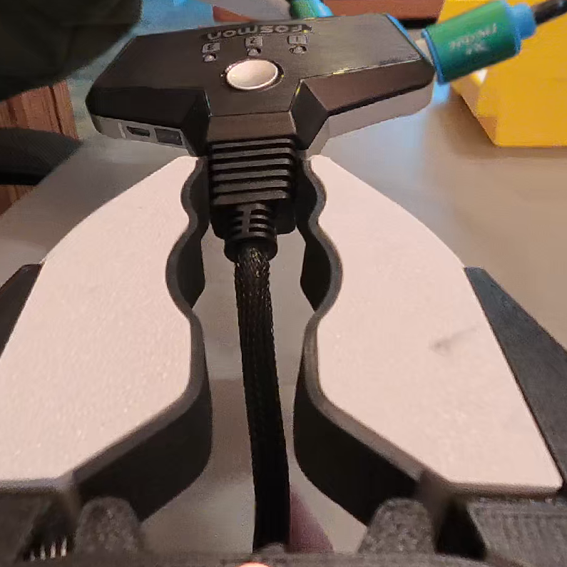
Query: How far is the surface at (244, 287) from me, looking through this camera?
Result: The camera is 12.5 centimeters from the surface at (244, 287).
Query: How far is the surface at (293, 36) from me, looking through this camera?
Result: The camera is 16.3 centimeters from the surface at (293, 36).
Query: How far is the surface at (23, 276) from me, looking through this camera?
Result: The camera is 9.1 centimeters from the surface at (23, 276).
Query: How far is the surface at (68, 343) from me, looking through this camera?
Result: The camera is 8.0 centimeters from the surface at (68, 343).
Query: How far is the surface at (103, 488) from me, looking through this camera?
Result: The camera is 6.8 centimeters from the surface at (103, 488).
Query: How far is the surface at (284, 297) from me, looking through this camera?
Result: The camera is 29.2 centimeters from the surface at (284, 297).
